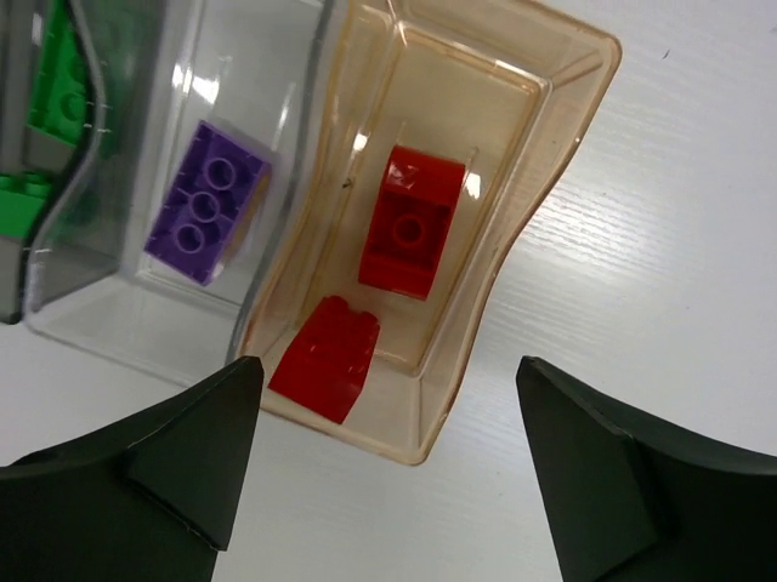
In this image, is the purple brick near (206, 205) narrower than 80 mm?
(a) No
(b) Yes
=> b
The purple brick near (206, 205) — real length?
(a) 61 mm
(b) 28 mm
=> a
